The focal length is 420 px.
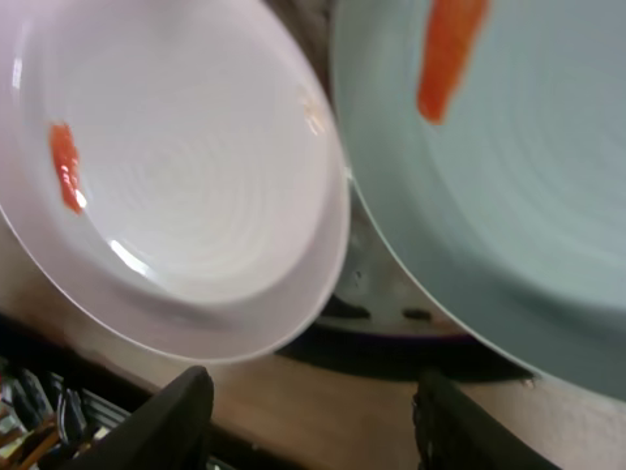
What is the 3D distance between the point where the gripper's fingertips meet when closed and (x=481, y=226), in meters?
0.094

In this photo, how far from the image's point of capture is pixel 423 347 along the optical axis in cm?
19.5

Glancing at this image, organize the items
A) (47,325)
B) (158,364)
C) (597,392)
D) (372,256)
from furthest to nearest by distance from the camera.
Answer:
1. (47,325)
2. (158,364)
3. (372,256)
4. (597,392)

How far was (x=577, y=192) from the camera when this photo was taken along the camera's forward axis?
0.136 meters

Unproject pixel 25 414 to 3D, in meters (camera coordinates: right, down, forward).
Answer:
(-0.274, 0.171, 0.398)

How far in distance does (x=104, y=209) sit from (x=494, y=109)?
197mm

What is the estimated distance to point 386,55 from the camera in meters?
0.138

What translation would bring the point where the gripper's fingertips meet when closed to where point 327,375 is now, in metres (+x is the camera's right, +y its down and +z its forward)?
(0.010, 0.048, 0.155)

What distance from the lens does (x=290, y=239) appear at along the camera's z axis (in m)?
0.193

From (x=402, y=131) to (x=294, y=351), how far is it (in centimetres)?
13.4

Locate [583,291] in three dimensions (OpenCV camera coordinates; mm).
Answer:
(97, 20, 151)

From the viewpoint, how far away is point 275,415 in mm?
297

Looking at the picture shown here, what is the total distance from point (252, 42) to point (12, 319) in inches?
15.49

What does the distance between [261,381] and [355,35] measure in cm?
22.3

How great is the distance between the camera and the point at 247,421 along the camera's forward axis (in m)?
0.320

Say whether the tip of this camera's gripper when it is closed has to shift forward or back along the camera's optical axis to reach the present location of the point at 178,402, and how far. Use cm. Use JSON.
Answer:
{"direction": "back", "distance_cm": 2.1}

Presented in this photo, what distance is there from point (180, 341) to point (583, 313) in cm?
19.0

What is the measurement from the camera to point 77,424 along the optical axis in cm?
38.6

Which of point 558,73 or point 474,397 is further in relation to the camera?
point 474,397

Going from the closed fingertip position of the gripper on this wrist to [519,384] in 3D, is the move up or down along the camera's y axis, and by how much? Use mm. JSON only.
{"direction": "down", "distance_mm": 34}

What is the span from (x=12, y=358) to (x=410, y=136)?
1.370 ft

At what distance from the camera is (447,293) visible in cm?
16.0

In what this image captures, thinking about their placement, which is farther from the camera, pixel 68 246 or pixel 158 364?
pixel 158 364

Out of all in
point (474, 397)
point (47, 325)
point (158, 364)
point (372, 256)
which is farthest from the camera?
point (47, 325)

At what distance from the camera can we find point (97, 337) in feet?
1.143

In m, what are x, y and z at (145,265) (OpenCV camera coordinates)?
(-0.097, 0.018, 0.243)

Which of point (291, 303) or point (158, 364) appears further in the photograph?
point (158, 364)
